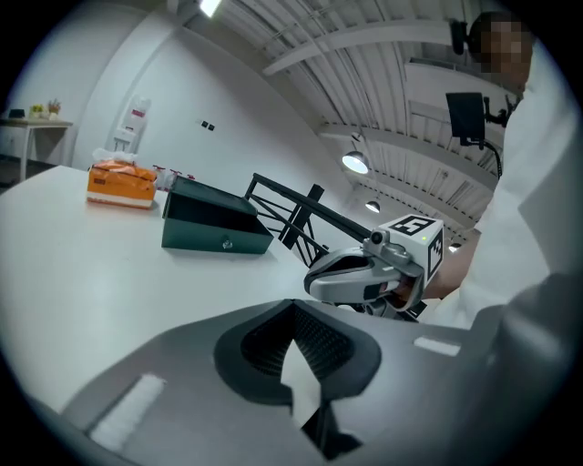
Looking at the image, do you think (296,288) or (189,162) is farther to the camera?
(189,162)

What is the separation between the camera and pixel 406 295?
13.5 centimetres

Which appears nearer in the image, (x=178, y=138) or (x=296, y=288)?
(x=296, y=288)

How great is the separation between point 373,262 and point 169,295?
26.4 cm

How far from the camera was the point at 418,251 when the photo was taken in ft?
0.41

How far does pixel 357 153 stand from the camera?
207.0 centimetres

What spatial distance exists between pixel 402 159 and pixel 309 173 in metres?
2.33

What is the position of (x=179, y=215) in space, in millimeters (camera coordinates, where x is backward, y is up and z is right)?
(-273, 41, -265)

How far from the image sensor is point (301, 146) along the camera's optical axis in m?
3.02

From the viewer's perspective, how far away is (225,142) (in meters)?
2.04

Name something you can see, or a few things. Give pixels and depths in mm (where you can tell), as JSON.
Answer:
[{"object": "box", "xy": [214, 227], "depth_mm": 236}, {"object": "tissue pack", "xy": [121, 181]}]

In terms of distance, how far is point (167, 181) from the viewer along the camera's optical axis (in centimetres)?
158.6

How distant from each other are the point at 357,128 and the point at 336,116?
55.9 centimetres

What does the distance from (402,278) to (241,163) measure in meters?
2.86

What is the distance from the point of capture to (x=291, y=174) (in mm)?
3152

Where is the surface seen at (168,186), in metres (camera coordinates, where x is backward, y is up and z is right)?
(-1.618, 0.707, -1.876)

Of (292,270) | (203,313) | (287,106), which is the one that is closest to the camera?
(203,313)

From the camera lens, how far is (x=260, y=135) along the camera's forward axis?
7.745 feet
